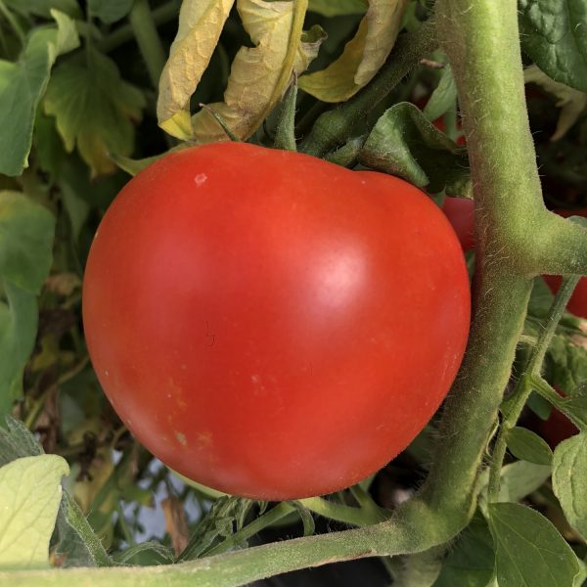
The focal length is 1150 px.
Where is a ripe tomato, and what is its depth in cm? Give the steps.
Position in the image: (274, 316)
Endpoints: (86, 284), (462, 351)
Size in the image = √((462 − 86)² + (351 − 284)²) = 382 px
Real size ≈ 7.9 cm
Depth = focal length × real size ÷ size in the image = 1150 × 7.9 ÷ 382 = 23.8 cm
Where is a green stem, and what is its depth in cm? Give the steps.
Position in the image: (527, 384)
Endpoints: (488, 496), (572, 277)
Size in the image = √((572 − 488)² + (496 − 277)²) = 235 px
Real size ≈ 5.6 cm
Depth = focal length × real size ÷ size in the image = 1150 × 5.6 ÷ 235 = 27.4 cm
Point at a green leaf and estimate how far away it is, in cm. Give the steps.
Position in the image: (94, 110)
Endpoints: (78, 63), (114, 169)
Size in the image = √((114 − 78)² + (169 − 63)²) = 112 px
Real size ≈ 3.5 cm
Depth = focal length × real size ÷ size in the image = 1150 × 3.5 ÷ 112 = 35.9 cm
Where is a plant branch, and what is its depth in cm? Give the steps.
Position in the image: (371, 93)
Endpoints: (308, 154), (434, 27)
Size in the image = √((434 − 308)² + (154 − 27)²) = 179 px
Real size ≈ 4.3 cm
Depth = focal length × real size ÷ size in the image = 1150 × 4.3 ÷ 179 = 27.6 cm
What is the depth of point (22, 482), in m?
0.238
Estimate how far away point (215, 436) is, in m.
0.240
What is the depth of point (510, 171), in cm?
25.0
